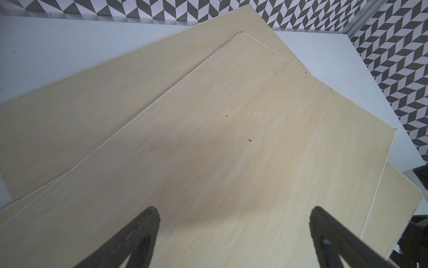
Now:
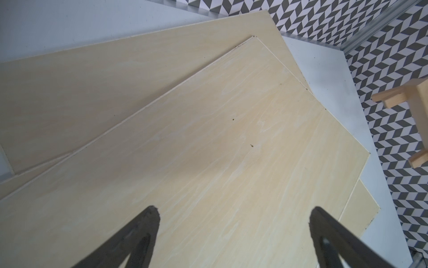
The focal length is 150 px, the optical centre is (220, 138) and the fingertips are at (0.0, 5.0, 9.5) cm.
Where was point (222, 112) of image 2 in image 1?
[214, 111]
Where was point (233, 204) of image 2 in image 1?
[234, 206]
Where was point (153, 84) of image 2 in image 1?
[142, 96]
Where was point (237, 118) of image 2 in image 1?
[230, 114]
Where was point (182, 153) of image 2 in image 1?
[174, 158]
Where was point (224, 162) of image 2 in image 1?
[221, 162]
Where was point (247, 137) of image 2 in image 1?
[243, 132]
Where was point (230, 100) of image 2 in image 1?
[222, 98]
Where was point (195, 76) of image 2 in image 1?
[183, 80]
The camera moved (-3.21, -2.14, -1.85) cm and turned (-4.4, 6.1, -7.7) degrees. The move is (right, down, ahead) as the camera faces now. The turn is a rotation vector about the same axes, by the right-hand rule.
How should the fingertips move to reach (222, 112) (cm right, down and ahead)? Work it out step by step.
Match in image 1: (214, 111)
Lens distortion: small
With the camera's turn undone = (214, 111) rotated by (4.4, -6.1, 7.7) degrees = (202, 97)
Disparity in x = 202 - 222 = -20 px
Pixels from centre = 202 - 220 = -18 px
Depth = (focal length * move right - pixels from centre * move ahead) / disparity = (150 * (-3.21) - (-18) * (-1.85)) / (-20) = (-481.5 - 33.3) / (-20) = -514.8 / (-20) = 25.7 cm
Right of the camera ≈ 0.2 cm
Down from the camera ≈ -4.1 cm
Offset = (right, down, depth) - fingertips = (0.2, -4.1, 25.7) - (0.0, 5.0, 9.5) = (0.2, -9.1, 16.2) cm
Between the fingers? no
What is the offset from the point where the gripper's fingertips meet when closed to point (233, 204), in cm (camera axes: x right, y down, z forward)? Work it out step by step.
Match in image 1: (234, 206)
Lens distortion: small
With the camera's turn undone = (234, 206) rotated by (4.4, -6.1, 7.7) degrees = (210, 193)
Disparity in x = 210 - 233 = -23 px
Pixels from centre = 210 - 220 = -10 px
Depth = (focal length * move right - pixels from centre * move ahead) / disparity = (150 * (-3.21) - (-10) * (-1.85)) / (-23) = (-481.5 - 18.5) / (-23) = -500 / (-23) = 21.7 cm
Right of the camera ≈ 1.7 cm
Down from the camera ≈ 8.9 cm
Offset = (right, down, depth) - fingertips = (1.7, 8.9, 21.7) - (0.0, 5.0, 9.5) = (1.7, 3.9, 12.2) cm
Between the fingers? no
